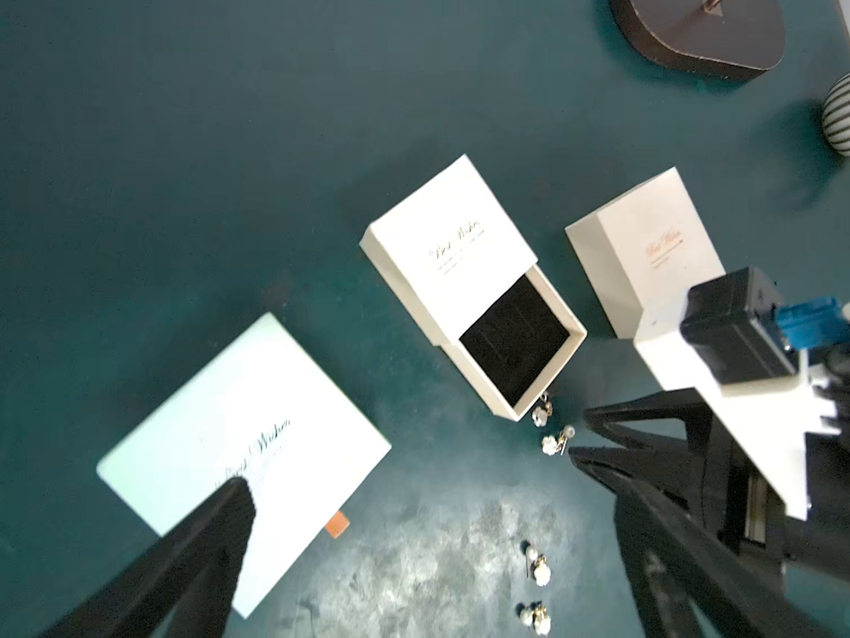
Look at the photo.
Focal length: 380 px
gripper-frame offset to the white box seen at (447, 249) (inches; use signs: + is right and down and forward)	[0, 0, 6]
